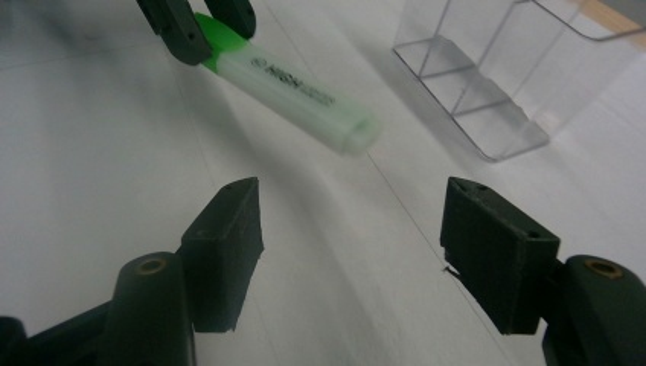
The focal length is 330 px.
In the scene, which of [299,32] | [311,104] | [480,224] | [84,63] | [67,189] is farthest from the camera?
[299,32]

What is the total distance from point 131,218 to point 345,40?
0.667 feet

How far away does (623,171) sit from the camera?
0.22 meters

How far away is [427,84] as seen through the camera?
241 mm

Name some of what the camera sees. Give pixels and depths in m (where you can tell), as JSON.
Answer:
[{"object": "clear organiser", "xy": [503, 84]}, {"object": "highlighter", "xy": [294, 87], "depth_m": 0.151}]

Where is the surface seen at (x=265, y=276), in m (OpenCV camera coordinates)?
(-0.027, 0.045, 0.158)

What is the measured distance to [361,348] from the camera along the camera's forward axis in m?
0.14

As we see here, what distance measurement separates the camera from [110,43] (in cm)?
24.0

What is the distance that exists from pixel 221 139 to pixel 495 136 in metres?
0.17

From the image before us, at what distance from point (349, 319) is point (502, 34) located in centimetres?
16.4

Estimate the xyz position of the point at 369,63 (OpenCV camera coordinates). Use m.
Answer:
(0.036, -0.092, 0.255)

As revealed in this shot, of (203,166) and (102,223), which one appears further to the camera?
(203,166)

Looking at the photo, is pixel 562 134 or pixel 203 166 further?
pixel 562 134

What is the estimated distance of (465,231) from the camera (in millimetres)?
87

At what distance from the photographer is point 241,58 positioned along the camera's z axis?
15.5 cm

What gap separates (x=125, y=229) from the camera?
6.49 inches

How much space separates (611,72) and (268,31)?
0.735ft

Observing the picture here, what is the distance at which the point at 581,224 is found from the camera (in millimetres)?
191
